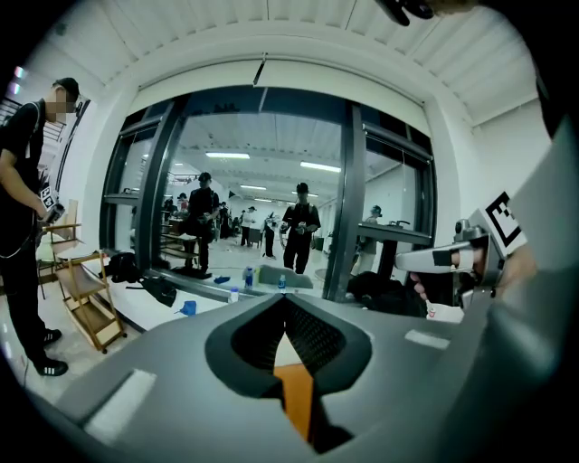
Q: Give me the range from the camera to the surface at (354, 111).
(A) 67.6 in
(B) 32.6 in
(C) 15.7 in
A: B
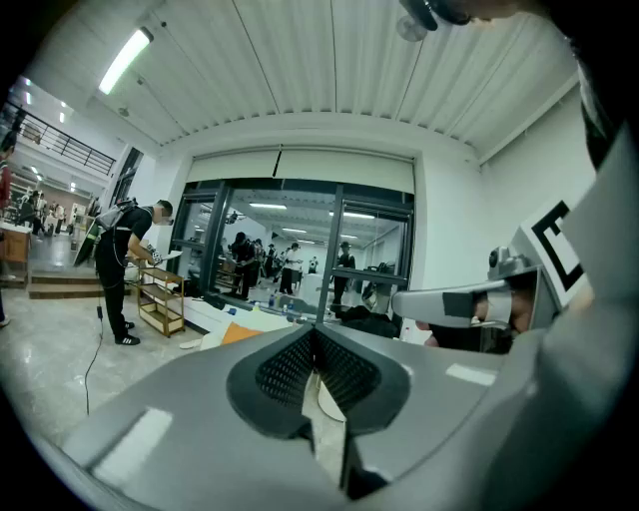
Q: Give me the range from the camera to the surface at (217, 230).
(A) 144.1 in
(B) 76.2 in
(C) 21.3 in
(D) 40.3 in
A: B
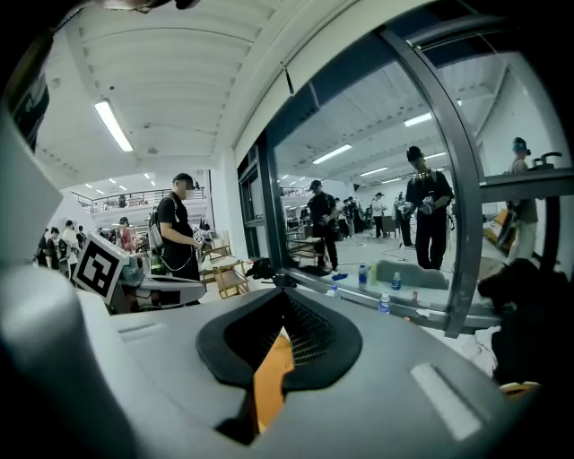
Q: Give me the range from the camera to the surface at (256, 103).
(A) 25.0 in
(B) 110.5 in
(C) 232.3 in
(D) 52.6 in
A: D
